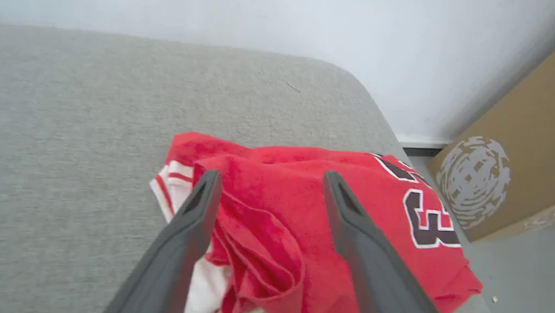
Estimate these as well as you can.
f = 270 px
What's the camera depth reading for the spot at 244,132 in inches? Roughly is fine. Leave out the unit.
9

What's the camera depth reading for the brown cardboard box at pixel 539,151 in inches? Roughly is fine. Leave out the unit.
20

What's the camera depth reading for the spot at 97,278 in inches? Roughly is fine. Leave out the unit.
6

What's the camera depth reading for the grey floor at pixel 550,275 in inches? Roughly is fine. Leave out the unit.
25

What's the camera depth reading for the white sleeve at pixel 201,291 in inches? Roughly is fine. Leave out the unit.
6

